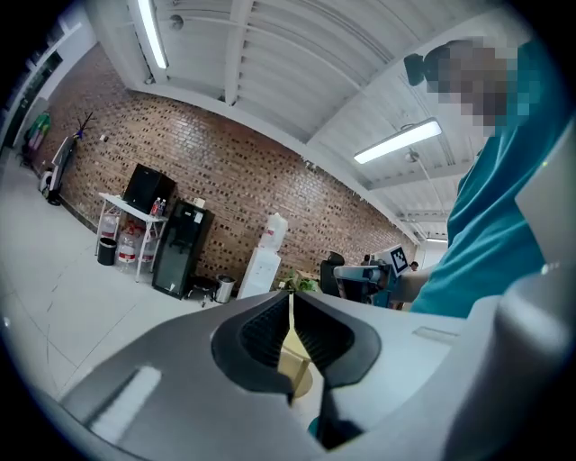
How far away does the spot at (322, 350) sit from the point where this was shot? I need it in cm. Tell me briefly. The spot at (322, 350) sits 7.1 cm from the camera.
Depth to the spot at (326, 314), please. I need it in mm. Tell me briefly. The depth of the spot at (326, 314) is 73 mm.
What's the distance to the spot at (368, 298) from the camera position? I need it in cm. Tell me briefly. Measured from the camera, the spot at (368, 298) is 22.7 cm away.
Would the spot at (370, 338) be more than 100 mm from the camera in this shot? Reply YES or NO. NO
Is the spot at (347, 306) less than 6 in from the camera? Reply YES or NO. YES
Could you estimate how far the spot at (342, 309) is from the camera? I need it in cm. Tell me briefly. The distance between the lens and the spot at (342, 309) is 7.4 cm.
